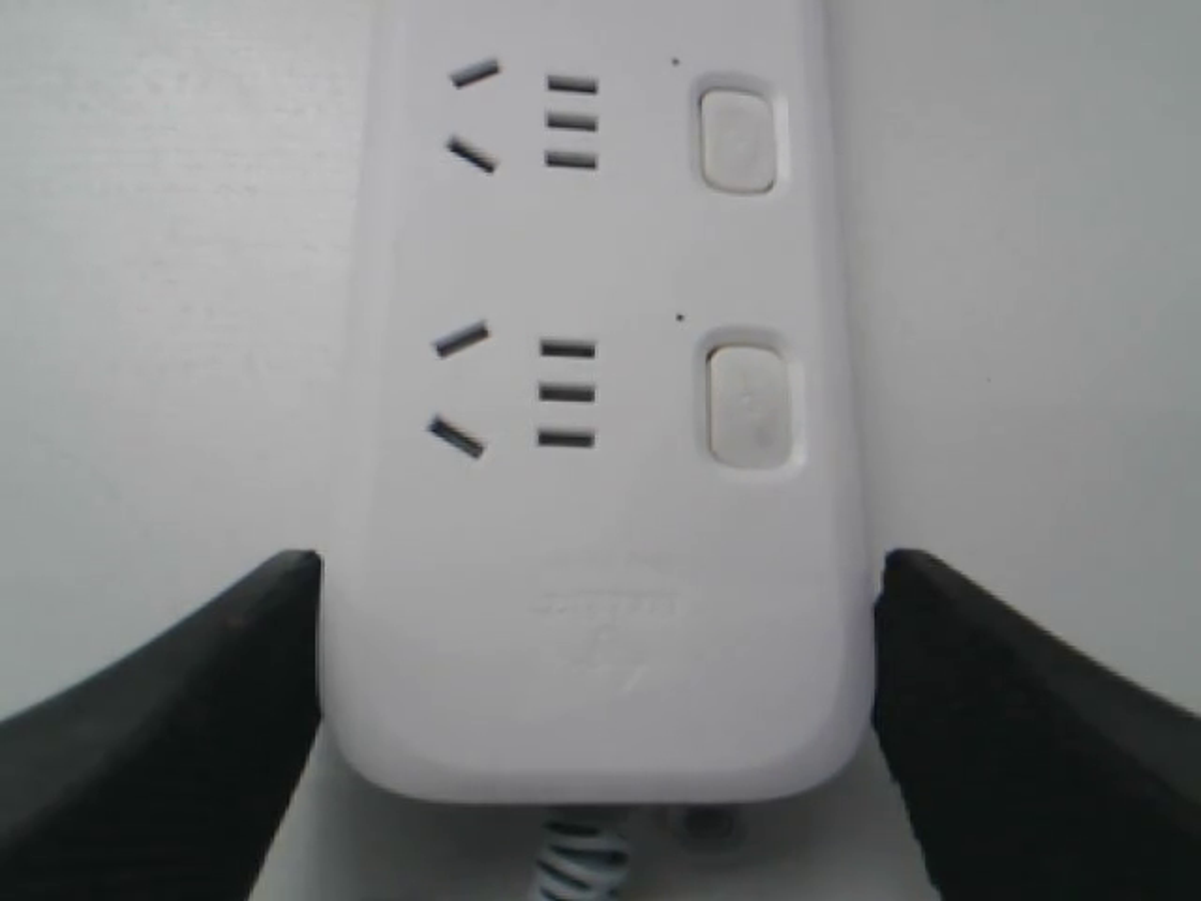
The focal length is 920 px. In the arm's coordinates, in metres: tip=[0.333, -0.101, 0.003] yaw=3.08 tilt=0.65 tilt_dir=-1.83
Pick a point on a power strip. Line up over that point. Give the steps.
Power strip: at (601, 509)
Where the gripper would land: (609, 655)
Error right in the image ≈ -0.003 m
Error up in the image ≈ 0.017 m
Image right, in the arm's axes = (cos(yaw), sin(yaw)) = (cos(3.08), sin(3.08)) = (-0.998, 0.062)
Image up, in the arm's axes = (-sin(yaw), cos(yaw)) = (-0.062, -0.998)
Move = error right × image right + error up × image up = -0.003 × (-0.998, 0.062) + 0.017 × (-0.062, -0.998) = (0.002, -0.017) m
Target = tip + move = (0.333, -0.101) + (0.002, -0.017) = (0.335, -0.118) m
Length of the move = √(0.002² + (-0.017)²) = 0.017 m
Lined up before moving (within 0.02 m)? 0.017 < 0.02, so yes
